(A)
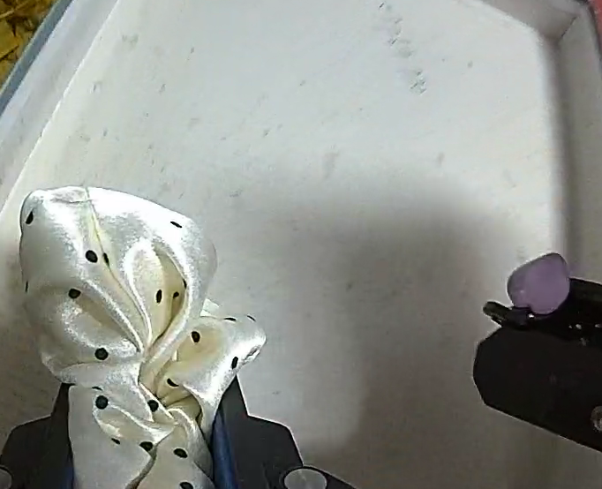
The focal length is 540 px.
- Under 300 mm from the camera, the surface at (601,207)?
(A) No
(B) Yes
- (B) Yes
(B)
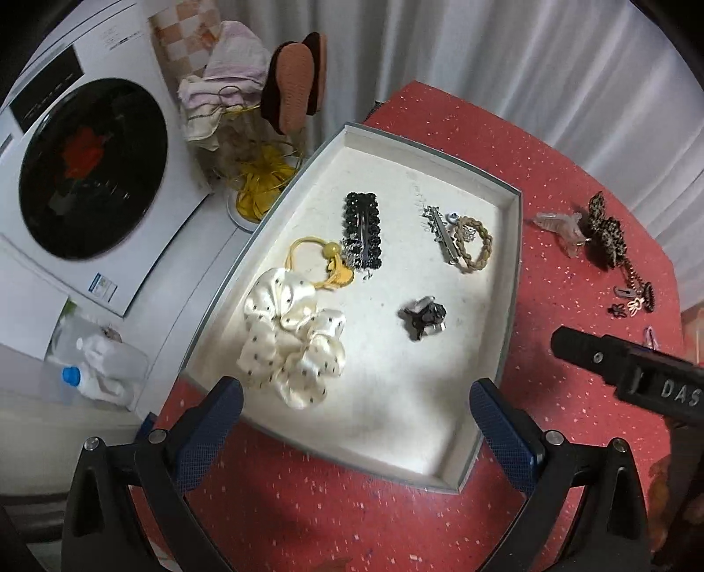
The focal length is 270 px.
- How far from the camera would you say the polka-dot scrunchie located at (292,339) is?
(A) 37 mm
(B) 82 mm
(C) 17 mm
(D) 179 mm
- (D) 179 mm
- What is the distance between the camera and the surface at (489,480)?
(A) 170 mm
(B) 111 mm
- (A) 170 mm
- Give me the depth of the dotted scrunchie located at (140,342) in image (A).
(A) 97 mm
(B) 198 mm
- (A) 97 mm
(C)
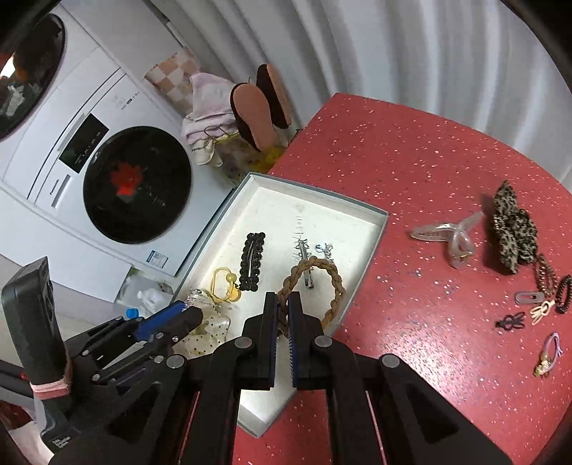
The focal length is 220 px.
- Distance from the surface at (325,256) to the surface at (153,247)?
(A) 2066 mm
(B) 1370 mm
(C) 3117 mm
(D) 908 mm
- (D) 908 mm
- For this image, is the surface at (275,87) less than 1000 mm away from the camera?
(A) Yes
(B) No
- (A) Yes
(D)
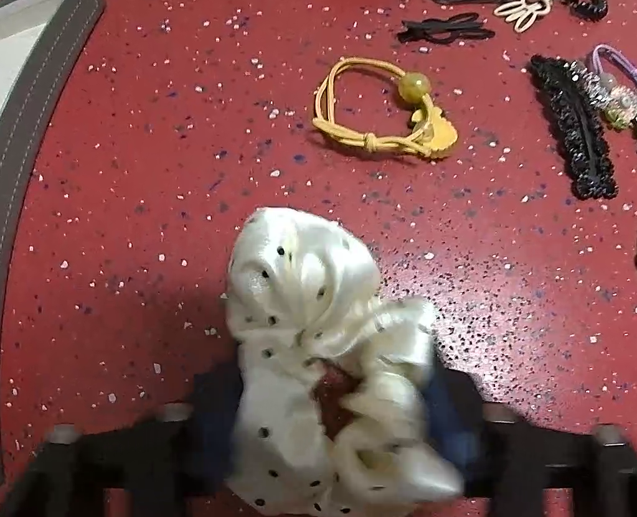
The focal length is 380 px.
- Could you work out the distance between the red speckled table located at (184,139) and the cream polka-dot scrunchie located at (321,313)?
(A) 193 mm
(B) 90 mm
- (B) 90 mm
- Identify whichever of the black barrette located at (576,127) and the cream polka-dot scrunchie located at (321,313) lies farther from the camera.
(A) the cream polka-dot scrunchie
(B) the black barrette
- (B) the black barrette
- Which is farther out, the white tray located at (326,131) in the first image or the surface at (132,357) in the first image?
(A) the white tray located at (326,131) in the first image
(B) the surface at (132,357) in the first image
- (A) the white tray located at (326,131) in the first image
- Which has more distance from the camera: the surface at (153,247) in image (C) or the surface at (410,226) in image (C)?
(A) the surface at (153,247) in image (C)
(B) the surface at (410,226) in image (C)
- (A) the surface at (153,247) in image (C)
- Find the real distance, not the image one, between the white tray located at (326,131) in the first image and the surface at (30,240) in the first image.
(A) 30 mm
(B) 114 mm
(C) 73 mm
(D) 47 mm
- (B) 114 mm
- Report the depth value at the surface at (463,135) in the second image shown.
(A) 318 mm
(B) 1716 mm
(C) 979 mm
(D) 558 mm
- (A) 318 mm
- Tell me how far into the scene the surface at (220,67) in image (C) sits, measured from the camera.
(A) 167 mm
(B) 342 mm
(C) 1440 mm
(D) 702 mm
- (D) 702 mm
